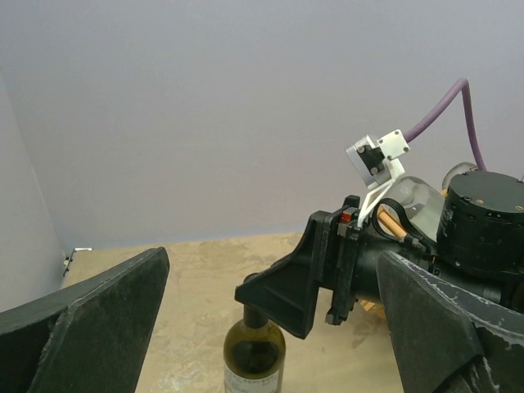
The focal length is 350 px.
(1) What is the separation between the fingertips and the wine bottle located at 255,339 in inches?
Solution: 10.8 in.
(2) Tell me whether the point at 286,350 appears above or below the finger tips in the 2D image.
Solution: Below.
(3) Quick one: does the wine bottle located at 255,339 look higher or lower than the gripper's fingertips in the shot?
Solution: Lower.
